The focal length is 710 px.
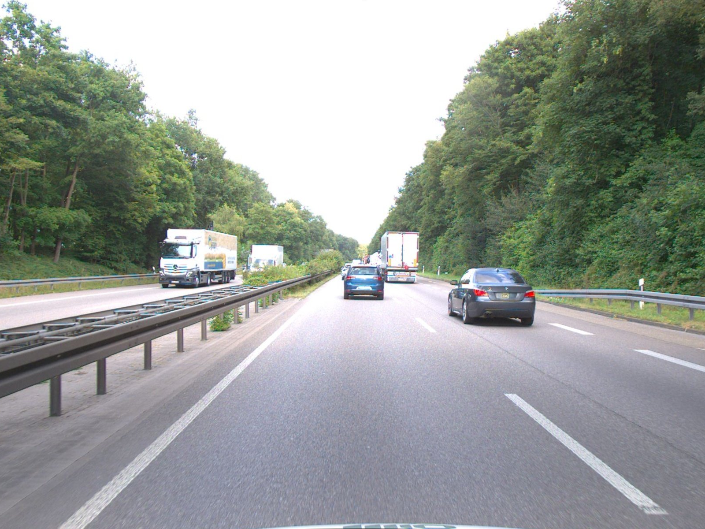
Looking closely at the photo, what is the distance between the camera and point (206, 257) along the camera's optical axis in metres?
52.2

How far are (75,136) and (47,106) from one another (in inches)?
139

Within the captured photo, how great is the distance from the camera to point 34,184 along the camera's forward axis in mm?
48058

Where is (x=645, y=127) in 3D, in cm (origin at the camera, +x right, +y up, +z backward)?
(1384, 617, -3335)

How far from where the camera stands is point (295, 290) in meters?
34.5

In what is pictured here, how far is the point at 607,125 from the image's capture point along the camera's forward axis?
3351 cm

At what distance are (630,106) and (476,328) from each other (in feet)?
65.7

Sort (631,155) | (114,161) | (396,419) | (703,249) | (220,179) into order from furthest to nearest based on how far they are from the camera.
1. (220,179)
2. (114,161)
3. (631,155)
4. (703,249)
5. (396,419)

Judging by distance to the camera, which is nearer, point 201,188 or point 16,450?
point 16,450

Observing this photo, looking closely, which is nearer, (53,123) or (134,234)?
(53,123)

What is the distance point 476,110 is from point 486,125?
60.1 inches

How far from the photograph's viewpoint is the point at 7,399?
5418 mm

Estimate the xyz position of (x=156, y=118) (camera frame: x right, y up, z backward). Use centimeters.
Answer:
(-1789, 1266, -6505)

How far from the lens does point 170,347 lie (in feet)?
45.1

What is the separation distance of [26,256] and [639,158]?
118 feet

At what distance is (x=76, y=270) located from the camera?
51280mm

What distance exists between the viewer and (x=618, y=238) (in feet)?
102

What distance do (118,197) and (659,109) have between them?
39.2 meters

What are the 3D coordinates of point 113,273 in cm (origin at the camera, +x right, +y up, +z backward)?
(-1971, -72, -5906)

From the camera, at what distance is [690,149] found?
33366 millimetres

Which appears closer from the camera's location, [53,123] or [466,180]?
[53,123]

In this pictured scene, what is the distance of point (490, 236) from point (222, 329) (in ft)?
137

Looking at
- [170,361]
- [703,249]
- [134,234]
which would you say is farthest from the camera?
[134,234]
